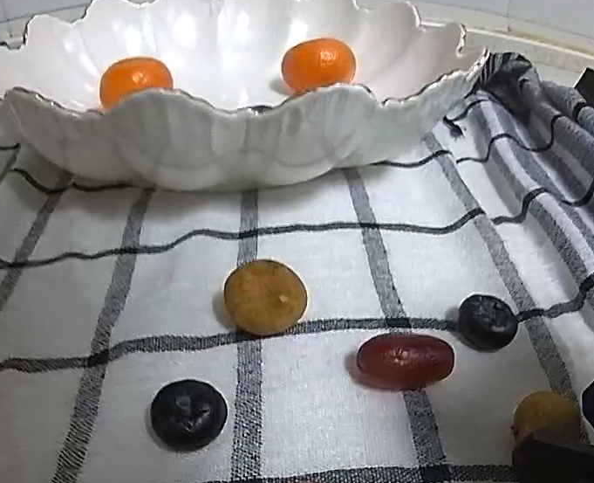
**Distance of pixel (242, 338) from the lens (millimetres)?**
182 mm

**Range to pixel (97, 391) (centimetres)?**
16.0 cm

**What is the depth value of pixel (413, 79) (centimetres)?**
33.3 cm

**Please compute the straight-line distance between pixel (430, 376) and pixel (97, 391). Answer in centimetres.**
10.8 cm

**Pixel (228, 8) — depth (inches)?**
15.8 in

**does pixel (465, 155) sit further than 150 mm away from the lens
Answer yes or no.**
Yes

